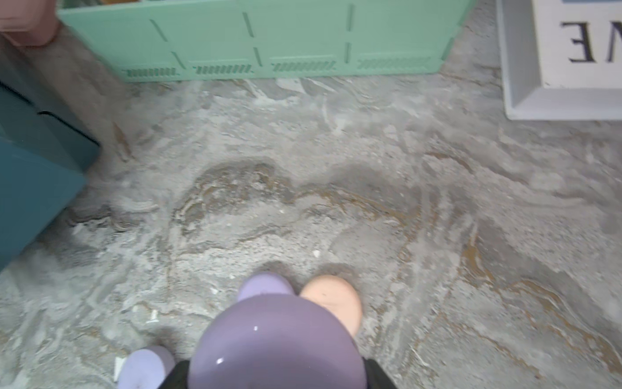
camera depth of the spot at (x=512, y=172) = 264 mm
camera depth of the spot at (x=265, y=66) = 284 mm
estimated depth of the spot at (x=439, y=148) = 273 mm
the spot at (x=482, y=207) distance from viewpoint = 258 mm
